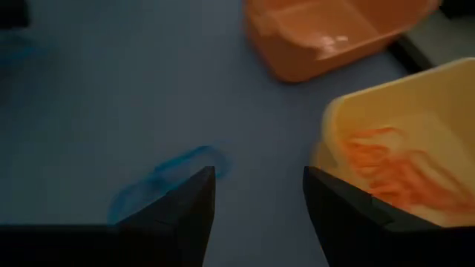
- Is the gripper to the right or left of the yellow bin at pixel 423,104 in the image?
- Left
- To avoid a collision with the orange basket at pixel 312,35, should the gripper sidestep left or right?
- Left
- Which vertical direction in the image is the orange basket at pixel 312,35 from the yellow bin at pixel 423,104? Answer up or down.
- Up
- With a forward move of 5 inches, do the fingertips end up short of where they'd be level with the yellow bin at pixel 423,104?
- Yes
